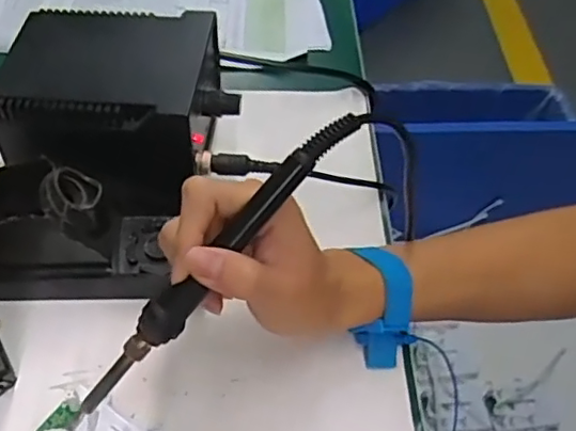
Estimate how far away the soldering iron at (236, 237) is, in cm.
30.7
